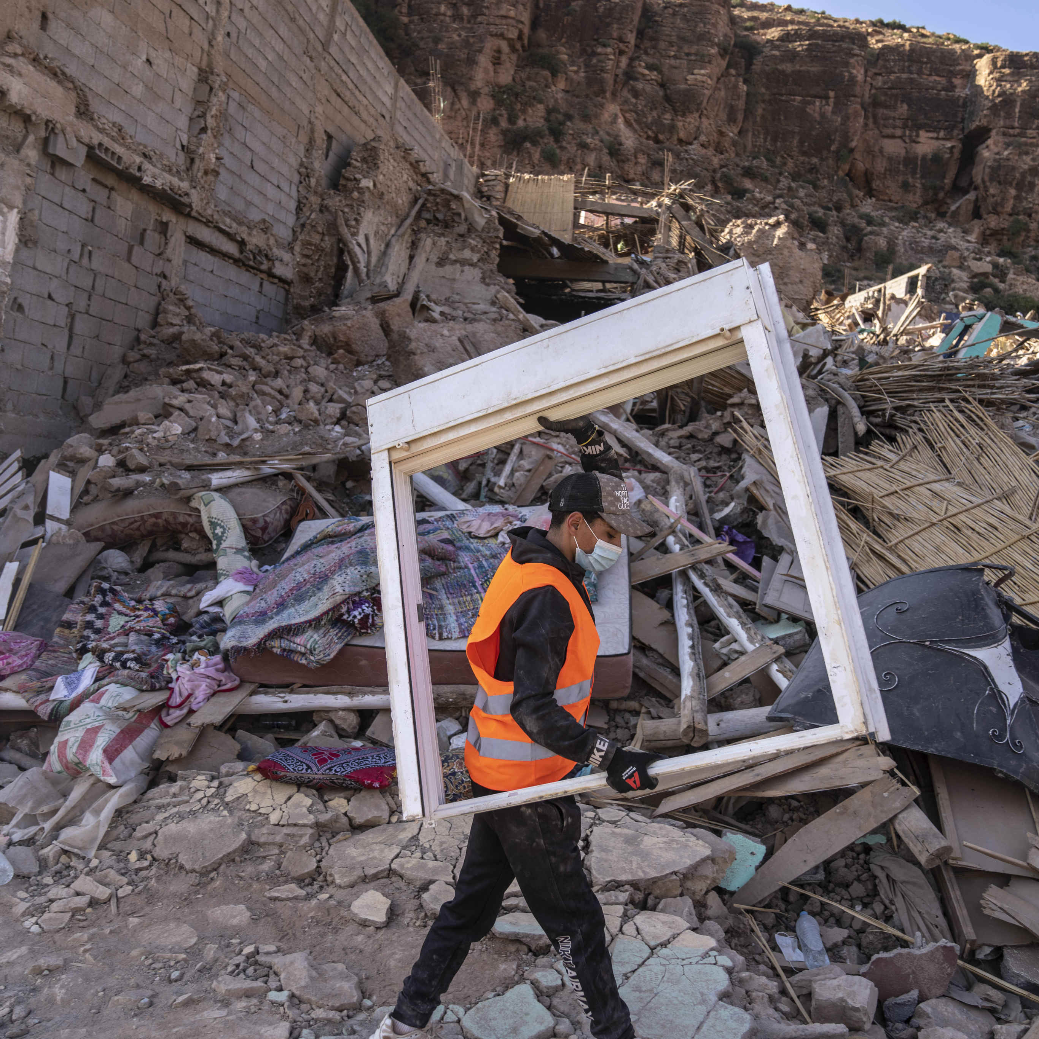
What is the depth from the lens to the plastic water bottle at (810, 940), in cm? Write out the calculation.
Opposite edges: (803, 911), (818, 967)
True span across the line of sight ≈ 23.9 cm
Span in pixels = √((818 - 803)² + (967 - 911)²) = 58 px
Focal length ≈ 810 px
Depth = focal length · true span / span in pixels = 810 · 23.9 / 58 = 333.8 cm
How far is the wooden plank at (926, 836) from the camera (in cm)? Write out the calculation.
Opposite edges: (903, 810), (942, 862)
True span across the line of sight ≈ 26.7 cm
Span in pixels = √((942 - 903)² + (862 - 810)²) = 65 px
Depth = focal length · true span / span in pixels = 810 · 26.7 / 65 = 332.7 cm
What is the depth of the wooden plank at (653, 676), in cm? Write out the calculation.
Opposite edges: (631, 655), (680, 691)
True span across the line of sight ≈ 34.3 cm
Span in pixels = √((680 - 631)² + (691 - 655)²) = 61 px
Depth = focal length · true span / span in pixels = 810 · 34.3 / 61 = 455.5 cm
